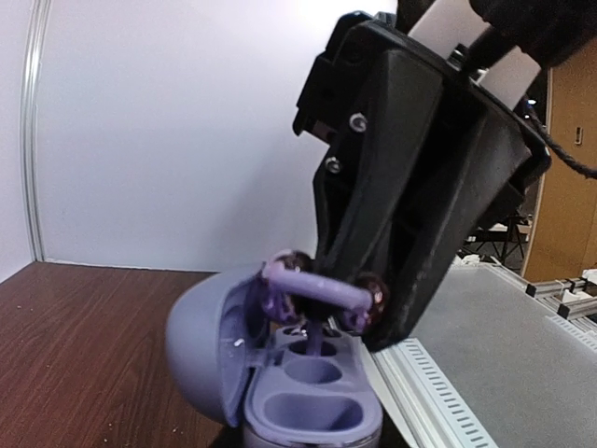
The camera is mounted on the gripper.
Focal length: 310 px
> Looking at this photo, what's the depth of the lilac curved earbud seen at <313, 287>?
6.5 centimetres
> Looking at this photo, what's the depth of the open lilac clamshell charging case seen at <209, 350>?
4.5 centimetres
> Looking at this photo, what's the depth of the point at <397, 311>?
6.4 centimetres
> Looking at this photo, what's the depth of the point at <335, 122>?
12.6 centimetres
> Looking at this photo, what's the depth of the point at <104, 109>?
58.5 centimetres
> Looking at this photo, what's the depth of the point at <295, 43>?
60.9 centimetres
